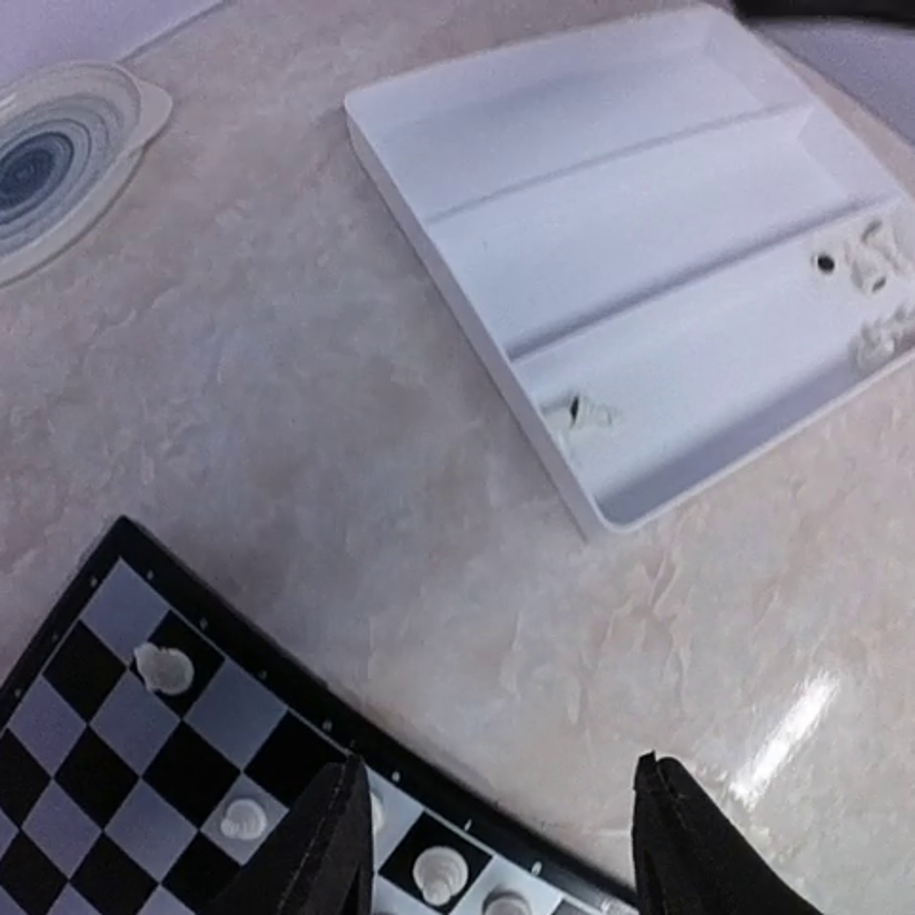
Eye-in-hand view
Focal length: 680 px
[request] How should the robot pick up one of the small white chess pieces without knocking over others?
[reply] Grip it gently from above and lift straight up.
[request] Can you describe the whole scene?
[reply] A pale marbled surface holds a black-edged checkered board with a few white chess pieces on it, partly in view at the lower left. At the upper right is a white divided container with small white pieces in one section, and at the left edge is a round, clear item with bluish-grey rings. Two dark gripper fingers reach in from the bottom.
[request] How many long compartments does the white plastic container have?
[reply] Three
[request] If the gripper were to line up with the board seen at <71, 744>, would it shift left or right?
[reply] left
